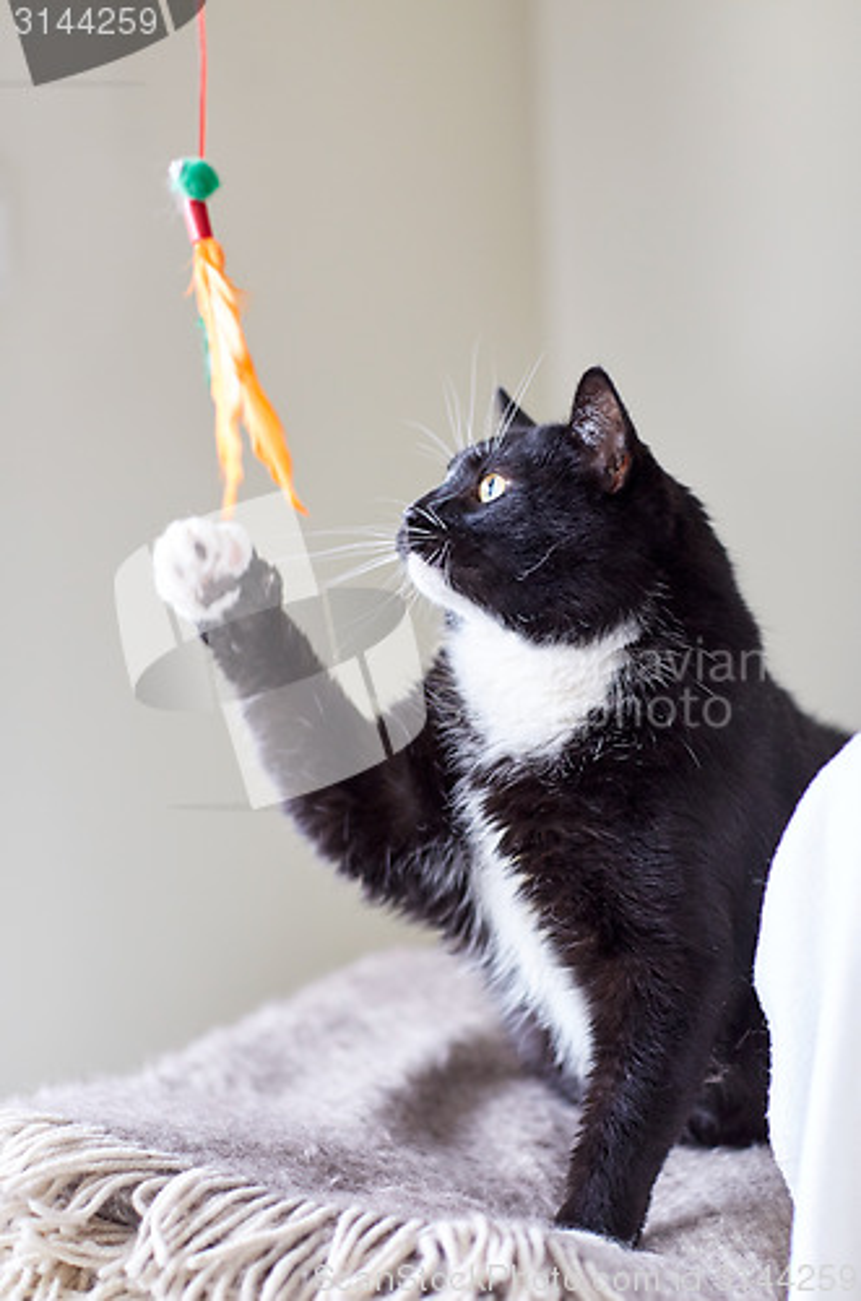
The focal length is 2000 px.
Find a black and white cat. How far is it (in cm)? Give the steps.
Position in the image: (563, 776)
Opposite edges: (453, 464), (711, 1143)
Span in pixels = √((711 - 453)² + (1143 - 464)²) = 726 px
Real span ≈ 33.9 cm
Depth = focal length · real span / span in pixels = 2000 · 33.9 / 726 = 93.4 cm
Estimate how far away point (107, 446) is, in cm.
123.3
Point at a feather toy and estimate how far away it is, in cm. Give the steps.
Position in the image: (227, 347)
Opposite edges: (185, 160), (303, 513)
Span in pixels = √((303 - 185)² + (513 - 160)²) = 372 px
Real span ≈ 17.1 cm
Depth = focal length · real span / span in pixels = 2000 · 17.1 / 372 = 91.9 cm
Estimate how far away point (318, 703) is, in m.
0.962
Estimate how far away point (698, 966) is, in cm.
89.2
